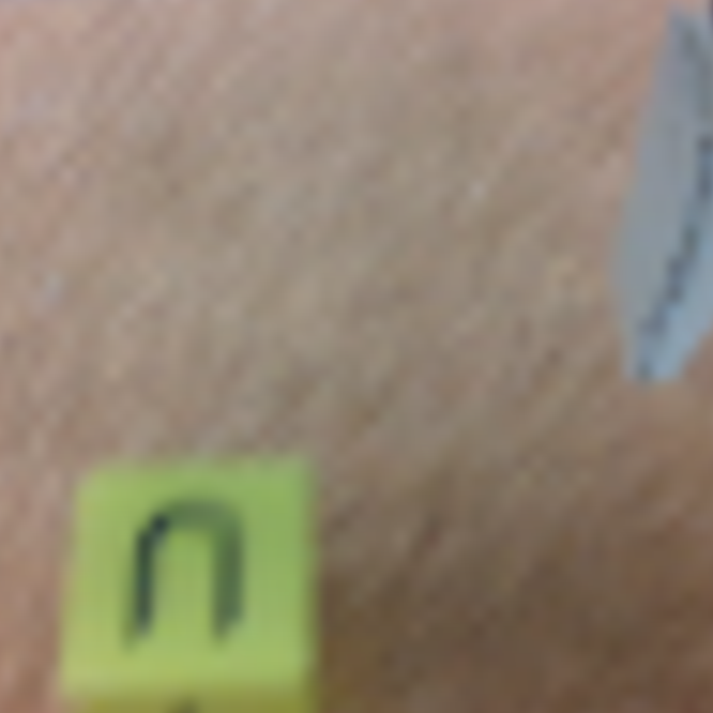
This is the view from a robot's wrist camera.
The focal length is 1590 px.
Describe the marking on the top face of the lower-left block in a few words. a dark arch, like an n or upside-down U
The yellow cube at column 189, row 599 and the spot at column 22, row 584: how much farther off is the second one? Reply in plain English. The spot at column 22, row 584 is 4.1 centimetres farther back.
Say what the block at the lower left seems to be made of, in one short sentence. It seems to be made of plastic or painted wood.
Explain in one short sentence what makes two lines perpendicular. Two lines are perpendicular when they meet at a right angle.
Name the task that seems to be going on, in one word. Grasping
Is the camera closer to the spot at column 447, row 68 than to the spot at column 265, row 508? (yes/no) no
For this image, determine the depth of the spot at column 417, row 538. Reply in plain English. Its depth is about 26.9 centimetres.
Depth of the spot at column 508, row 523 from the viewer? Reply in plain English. It's about 27.0 centimetres away.
